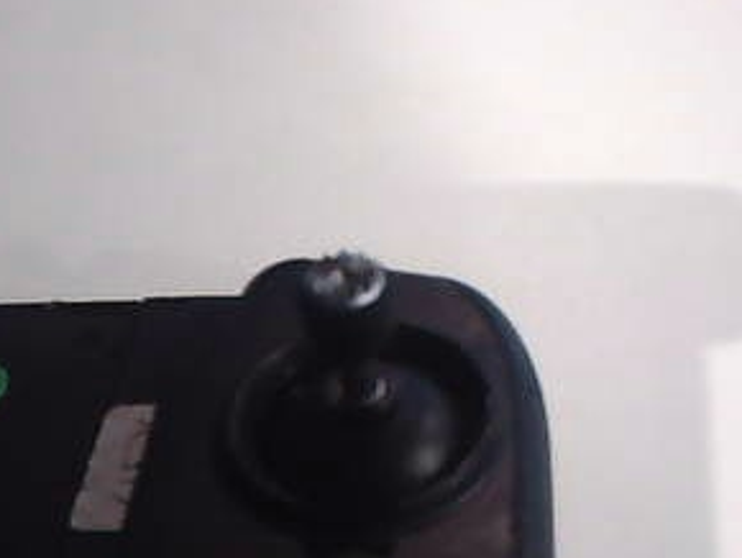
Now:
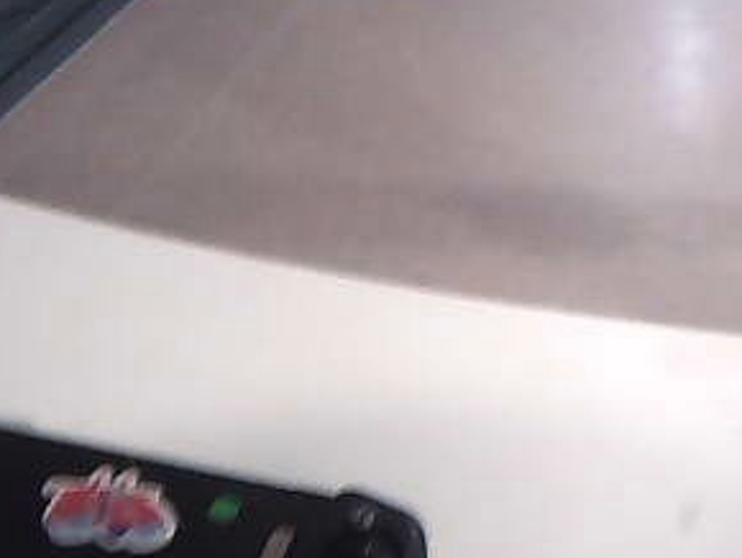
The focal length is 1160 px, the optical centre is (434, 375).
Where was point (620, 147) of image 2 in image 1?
out of view
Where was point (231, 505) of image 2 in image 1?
out of view
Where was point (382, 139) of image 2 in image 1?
out of view
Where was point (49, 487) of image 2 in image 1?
out of view
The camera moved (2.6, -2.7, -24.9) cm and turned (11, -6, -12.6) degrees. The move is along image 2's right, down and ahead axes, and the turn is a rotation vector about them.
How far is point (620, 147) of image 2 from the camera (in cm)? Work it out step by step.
Match in image 1: out of view, so can't triangulate
Estimated depth ~ 208.2 cm
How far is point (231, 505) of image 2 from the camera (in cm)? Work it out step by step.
Match in image 1: out of view, so can't triangulate
Estimated depth ~ 40.6 cm
